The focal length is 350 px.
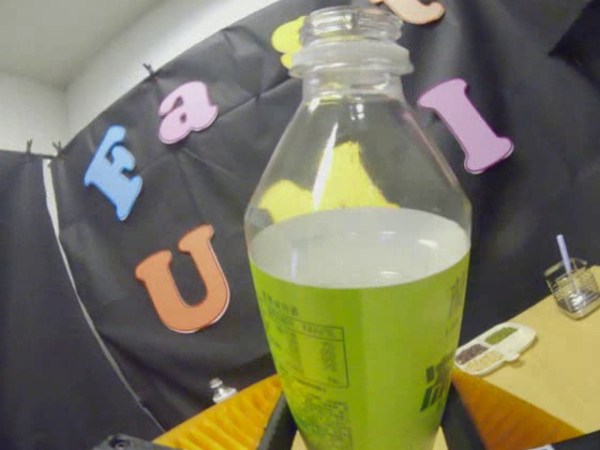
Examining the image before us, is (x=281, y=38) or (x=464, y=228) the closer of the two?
(x=464, y=228)

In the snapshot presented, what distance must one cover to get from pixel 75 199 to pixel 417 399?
1.373 meters

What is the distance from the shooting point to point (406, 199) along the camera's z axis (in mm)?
77

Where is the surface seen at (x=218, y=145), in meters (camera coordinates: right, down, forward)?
(-0.257, -0.274, 1.007)

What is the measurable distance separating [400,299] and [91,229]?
4.144 feet

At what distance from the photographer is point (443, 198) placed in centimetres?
7.9

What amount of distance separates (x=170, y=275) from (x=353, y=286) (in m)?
1.014

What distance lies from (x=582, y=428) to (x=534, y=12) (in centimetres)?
117.1

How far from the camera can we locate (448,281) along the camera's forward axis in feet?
0.253

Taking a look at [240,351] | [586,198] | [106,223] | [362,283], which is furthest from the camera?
[106,223]

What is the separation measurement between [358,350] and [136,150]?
3.992 feet

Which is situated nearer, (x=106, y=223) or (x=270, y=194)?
(x=270, y=194)

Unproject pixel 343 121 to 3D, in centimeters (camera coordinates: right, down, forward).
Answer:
(1.0, -3.0, 8.3)

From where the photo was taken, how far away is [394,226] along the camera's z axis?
7.6 cm

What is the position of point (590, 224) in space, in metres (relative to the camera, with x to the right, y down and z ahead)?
(0.738, -0.005, 0.655)

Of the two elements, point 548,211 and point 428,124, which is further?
point 428,124

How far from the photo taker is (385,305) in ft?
0.242

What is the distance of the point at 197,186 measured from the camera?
1008 mm

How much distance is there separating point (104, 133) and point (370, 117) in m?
1.368

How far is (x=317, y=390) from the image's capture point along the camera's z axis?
0.087 metres

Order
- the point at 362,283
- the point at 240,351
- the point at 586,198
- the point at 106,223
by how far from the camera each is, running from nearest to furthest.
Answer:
the point at 362,283 → the point at 586,198 → the point at 240,351 → the point at 106,223

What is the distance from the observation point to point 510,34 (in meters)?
0.744

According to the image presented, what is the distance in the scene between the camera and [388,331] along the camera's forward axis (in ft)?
0.248
